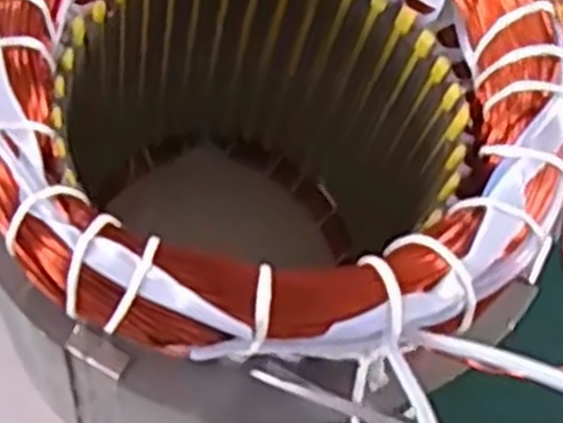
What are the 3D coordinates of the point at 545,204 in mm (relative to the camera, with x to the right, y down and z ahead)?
(55, -2, 199)

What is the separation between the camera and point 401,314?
0.179m

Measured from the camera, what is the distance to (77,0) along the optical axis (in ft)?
0.755

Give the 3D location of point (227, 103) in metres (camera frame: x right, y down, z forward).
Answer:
(-0.020, -0.040, 0.323)

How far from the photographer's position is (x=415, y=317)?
180 millimetres

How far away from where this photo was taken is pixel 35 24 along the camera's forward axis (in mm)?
195

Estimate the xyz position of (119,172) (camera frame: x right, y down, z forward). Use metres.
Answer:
(-0.065, -0.016, 0.341)

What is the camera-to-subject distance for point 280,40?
285 millimetres

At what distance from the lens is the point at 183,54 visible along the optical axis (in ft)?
0.942

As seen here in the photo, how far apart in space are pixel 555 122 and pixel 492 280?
0.041 m

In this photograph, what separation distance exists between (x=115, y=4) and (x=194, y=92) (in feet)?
0.258

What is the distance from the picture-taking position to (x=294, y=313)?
0.569 feet

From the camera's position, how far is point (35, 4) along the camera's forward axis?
193mm

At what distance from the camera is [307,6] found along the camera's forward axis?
26.6cm
